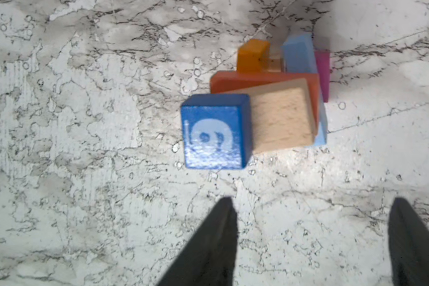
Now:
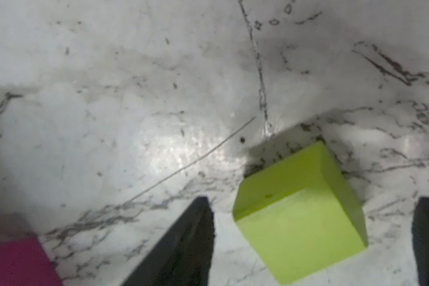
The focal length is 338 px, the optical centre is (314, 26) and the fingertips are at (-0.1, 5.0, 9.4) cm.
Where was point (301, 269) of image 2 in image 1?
out of view
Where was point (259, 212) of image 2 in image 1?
out of view
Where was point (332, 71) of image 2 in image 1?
out of view
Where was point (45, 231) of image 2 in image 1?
[335, 51]
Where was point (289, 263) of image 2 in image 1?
out of view
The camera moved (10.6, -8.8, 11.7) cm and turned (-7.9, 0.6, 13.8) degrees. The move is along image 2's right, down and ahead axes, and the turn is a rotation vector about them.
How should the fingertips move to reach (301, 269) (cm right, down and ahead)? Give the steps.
Same point in image 1: out of view, so can't triangulate
Depth by eye ≈ 10.3 cm
Right of the camera ≈ -0.4 cm
Down from the camera ≈ 6.9 cm
From the fingertips = (right, down, depth) - fingertips = (-0.4, 6.9, 10.3) - (-0.1, 5.0, 9.4) = (-0.3, 1.9, 0.9) cm
Would the fingertips close on that exact spot? no
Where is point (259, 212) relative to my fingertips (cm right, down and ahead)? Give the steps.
Same point in image 1: out of view, so can't triangulate
Depth by eye ≈ 9.7 cm
Right of the camera ≈ -1.6 cm
Down from the camera ≈ 5.0 cm
From the fingertips = (right, down, depth) - fingertips = (-1.6, 5.0, 9.7) - (-0.1, 5.0, 9.4) = (-1.5, 0.0, 0.3) cm
Would the fingertips close on that exact spot? yes
